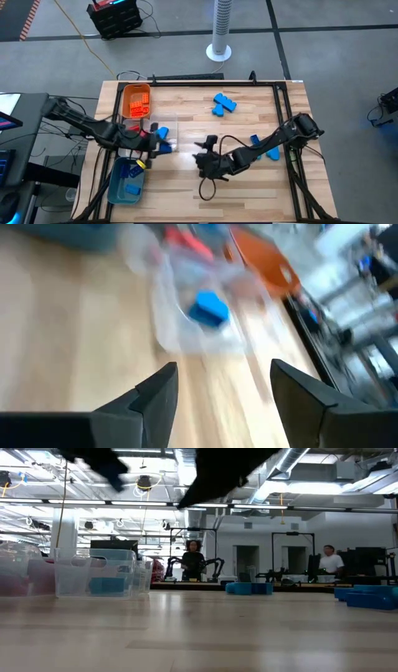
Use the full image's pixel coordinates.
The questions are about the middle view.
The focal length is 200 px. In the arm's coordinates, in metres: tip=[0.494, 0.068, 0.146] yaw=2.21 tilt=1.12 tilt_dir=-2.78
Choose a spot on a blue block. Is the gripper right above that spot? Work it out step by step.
Blue block: at (208, 308)
Spot straight below the gripper: (142, 433)
Gap right in the image ≈ 0.058 m
Gap up in the image ≈ 0.180 m
Image right, in the arm's axes = (cos(yaw), sin(yaw)) = (cos(2.21), sin(2.21)) = (-0.597, 0.803)
Image up, in the arm's axes = (-sin(yaw), cos(yaw)) = (-0.803, -0.597)
Move = gap right * image right + gap up * image up = 0.058 * (-0.597, 0.803) + 0.180 * (-0.803, -0.597) = (-0.179, -0.061) m
Goal = tip + move = (0.494, 0.068) + (-0.179, -0.061) = (0.315, 0.007) m
Length of the move = sqrt((-0.179)^2 + (-0.061)^2) = 0.189 m
Lined up (within 0.02 m)? 0.189 >= 0.02, so no
